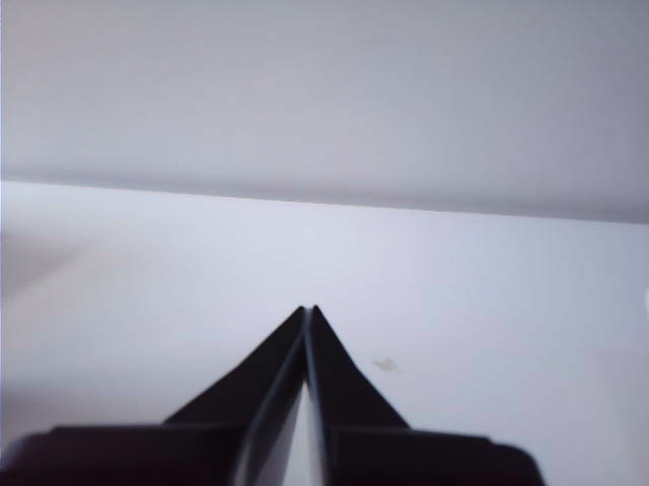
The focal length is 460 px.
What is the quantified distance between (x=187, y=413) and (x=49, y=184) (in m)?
0.666

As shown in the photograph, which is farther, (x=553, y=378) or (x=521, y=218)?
(x=521, y=218)

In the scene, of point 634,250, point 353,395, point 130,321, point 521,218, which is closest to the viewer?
point 353,395

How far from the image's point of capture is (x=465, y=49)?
0.450 metres

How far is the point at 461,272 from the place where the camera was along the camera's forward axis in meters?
0.412

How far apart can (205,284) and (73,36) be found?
0.327 metres

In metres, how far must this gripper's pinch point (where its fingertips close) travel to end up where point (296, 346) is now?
0.025

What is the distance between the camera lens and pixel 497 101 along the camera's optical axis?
473mm

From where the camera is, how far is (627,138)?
472mm

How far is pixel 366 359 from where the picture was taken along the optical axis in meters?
0.329

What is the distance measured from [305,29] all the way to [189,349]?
0.329 m

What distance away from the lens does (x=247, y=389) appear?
93mm

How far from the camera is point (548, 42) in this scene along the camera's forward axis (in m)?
0.435

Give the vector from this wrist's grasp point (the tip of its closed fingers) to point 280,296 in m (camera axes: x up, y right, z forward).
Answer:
(-0.025, -0.039, 0.264)

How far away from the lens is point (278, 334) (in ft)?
0.379

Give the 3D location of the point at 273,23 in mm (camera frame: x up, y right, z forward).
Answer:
(224, -59, 467)

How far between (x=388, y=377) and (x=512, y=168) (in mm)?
308

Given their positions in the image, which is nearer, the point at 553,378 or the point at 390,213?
the point at 553,378

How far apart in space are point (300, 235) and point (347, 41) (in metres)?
0.203

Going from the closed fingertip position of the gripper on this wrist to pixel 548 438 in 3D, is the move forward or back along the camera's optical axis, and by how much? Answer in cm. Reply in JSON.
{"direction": "forward", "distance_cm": 12.7}

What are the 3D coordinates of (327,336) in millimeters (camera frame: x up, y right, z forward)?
(-23, -1, 114)

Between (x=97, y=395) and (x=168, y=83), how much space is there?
1.159 ft

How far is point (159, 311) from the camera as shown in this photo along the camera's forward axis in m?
0.390

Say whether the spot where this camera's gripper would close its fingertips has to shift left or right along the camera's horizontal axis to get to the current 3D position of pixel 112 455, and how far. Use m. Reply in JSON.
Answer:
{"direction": "left", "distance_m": 0.023}

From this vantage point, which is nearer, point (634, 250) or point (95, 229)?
point (634, 250)

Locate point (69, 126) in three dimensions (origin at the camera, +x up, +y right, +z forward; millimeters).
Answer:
(148, -325, 572)

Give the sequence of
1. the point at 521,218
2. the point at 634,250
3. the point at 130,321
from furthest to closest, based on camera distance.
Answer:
1. the point at 521,218
2. the point at 634,250
3. the point at 130,321
